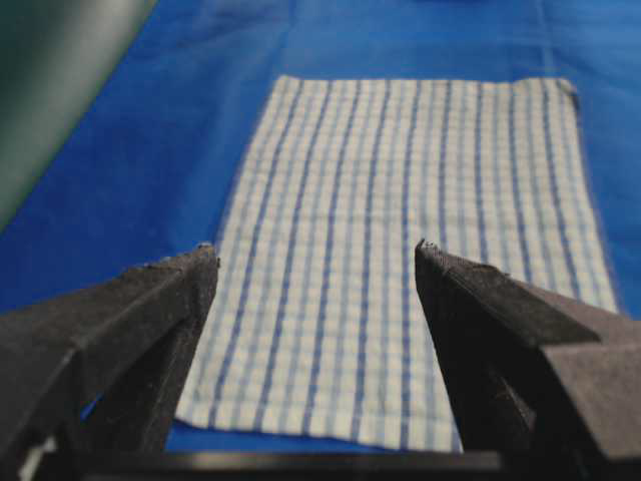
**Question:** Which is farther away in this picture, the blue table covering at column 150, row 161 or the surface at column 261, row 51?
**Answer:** The surface at column 261, row 51

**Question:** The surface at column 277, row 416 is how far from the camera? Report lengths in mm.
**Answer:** About 361mm

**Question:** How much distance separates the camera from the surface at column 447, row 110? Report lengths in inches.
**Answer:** About 21.5in

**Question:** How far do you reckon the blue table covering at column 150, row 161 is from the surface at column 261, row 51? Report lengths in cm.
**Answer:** About 18.5cm

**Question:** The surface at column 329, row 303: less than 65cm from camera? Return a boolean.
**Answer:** True

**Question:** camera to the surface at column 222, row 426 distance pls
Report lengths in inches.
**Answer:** About 14.1in

